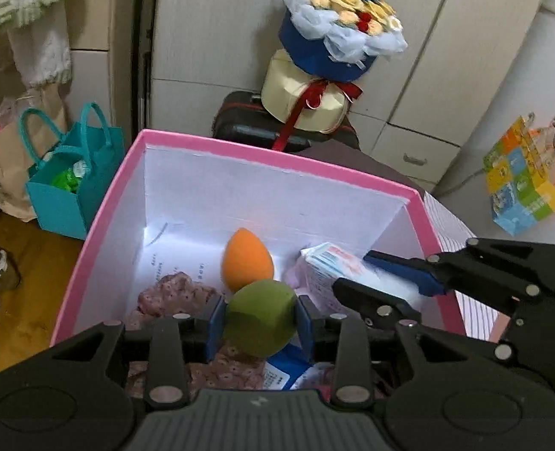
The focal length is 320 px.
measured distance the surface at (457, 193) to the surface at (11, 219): 169.8 centimeters
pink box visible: True
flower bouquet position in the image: (339, 20)
